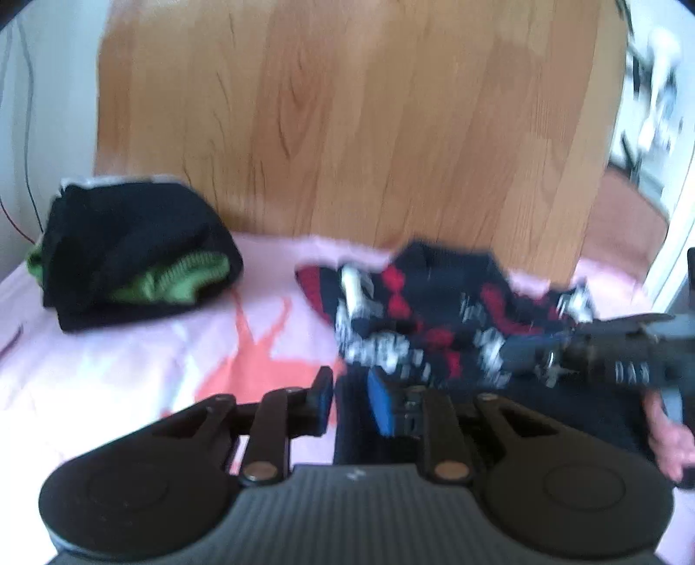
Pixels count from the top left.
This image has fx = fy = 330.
<question>What's the 3D distance the green garment at (184, 281) to the wooden headboard at (348, 109)?</question>
<answer>About 10.4 in.</answer>
<question>Please report the distance between the lens and the pink bed sheet at (130, 370).</question>
<answer>About 7.1 in.</answer>
<question>From the camera's point of view, which is nearer: the wooden headboard at (348, 109) or the dark navy knitted sweater at (435, 313)?</question>
<answer>The dark navy knitted sweater.</answer>
<question>How much distance separates the camera from the spot at pixel (269, 267)?</question>
<answer>About 13.2 in.</answer>
